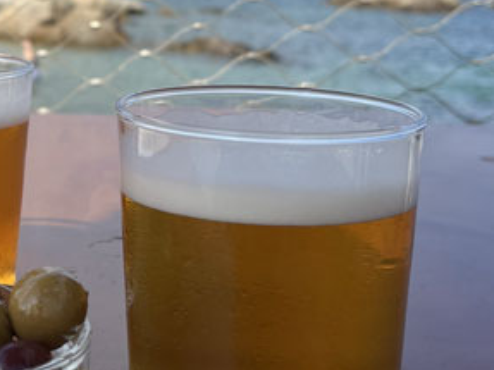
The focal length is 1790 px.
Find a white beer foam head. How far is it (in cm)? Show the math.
Location: (272, 179)
Edges: (124, 176), (413, 183)
Apparent size = √((413 - 124)² + (183 - 176)²) = 289 px
Real size ≈ 8.0 cm
Depth = focal length · real size / apparent size = 1790 · 8.0 / 289 = 49.6 cm
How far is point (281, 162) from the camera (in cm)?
49.4
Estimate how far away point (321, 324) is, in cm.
49.6
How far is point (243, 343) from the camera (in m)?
0.495
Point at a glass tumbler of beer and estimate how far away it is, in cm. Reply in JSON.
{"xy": [265, 276], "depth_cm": 49.6}
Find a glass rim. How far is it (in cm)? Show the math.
Location: (274, 93)
Edges: (116, 107), (426, 121)
Apparent size = √((426 - 116)² + (121 - 107)²) = 310 px
Real size ≈ 9.1 cm
Depth = focal length · real size / apparent size = 1790 · 9.1 / 310 = 52.5 cm
